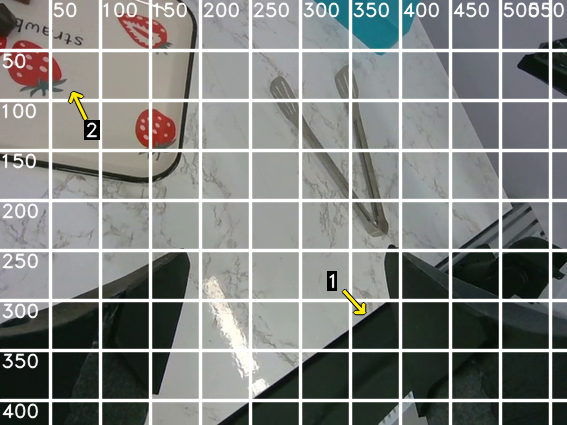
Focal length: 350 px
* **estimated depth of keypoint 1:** 48.1 centimetres
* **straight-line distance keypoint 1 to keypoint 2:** 44.6 centimetres
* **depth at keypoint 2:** 37.6 centimetres
